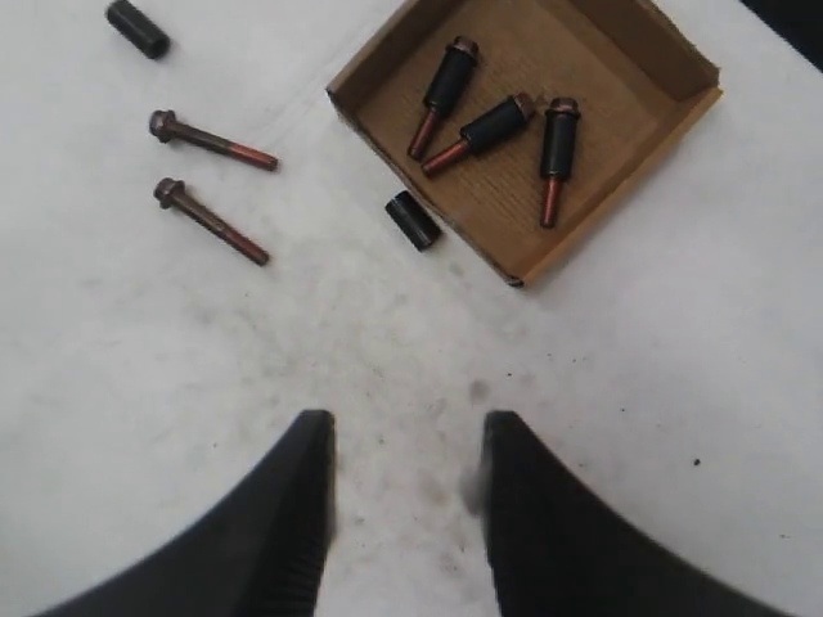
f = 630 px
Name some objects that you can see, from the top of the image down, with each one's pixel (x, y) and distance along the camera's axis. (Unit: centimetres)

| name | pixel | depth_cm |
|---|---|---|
| metal bolt | [452, 79] | 36.1 |
| cardboard box | [639, 85] | 37.3 |
| metal bolt | [562, 116] | 35.9 |
| metal bolt | [502, 122] | 36.0 |
| metal bolt | [165, 125] | 36.7 |
| metal bolt | [170, 193] | 36.6 |

